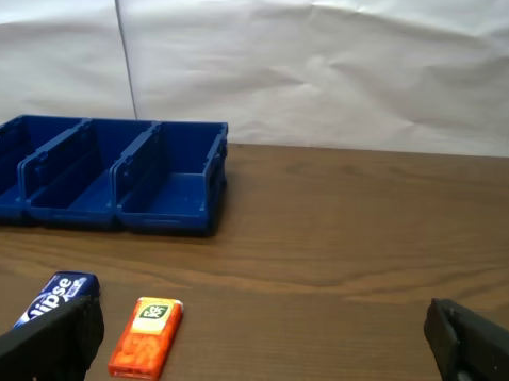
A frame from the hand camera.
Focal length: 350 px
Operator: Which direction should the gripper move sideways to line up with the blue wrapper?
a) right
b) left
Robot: b
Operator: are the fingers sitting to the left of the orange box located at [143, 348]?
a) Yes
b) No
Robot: b
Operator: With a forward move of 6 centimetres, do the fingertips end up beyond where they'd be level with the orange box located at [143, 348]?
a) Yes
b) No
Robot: b
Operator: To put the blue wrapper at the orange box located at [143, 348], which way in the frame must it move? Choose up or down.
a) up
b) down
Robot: b
